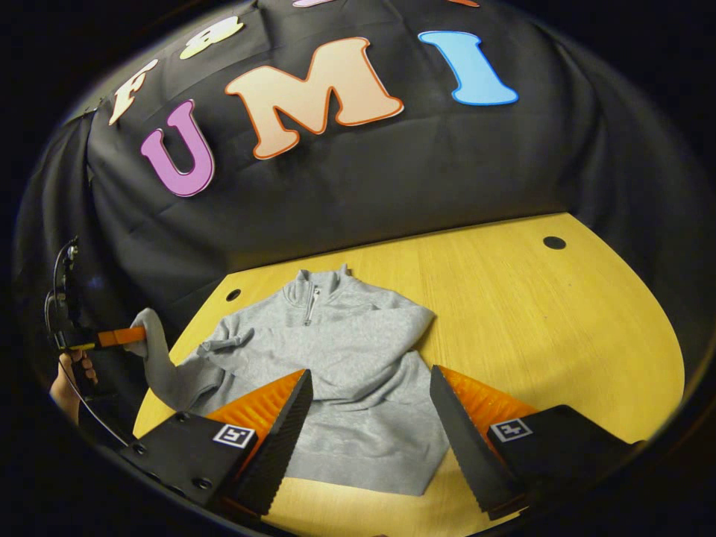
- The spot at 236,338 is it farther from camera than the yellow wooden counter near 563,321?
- yes
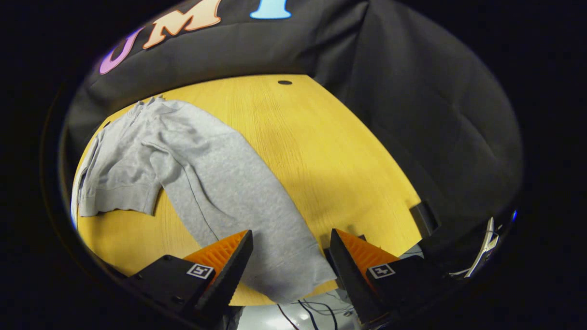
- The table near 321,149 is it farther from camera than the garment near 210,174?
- yes
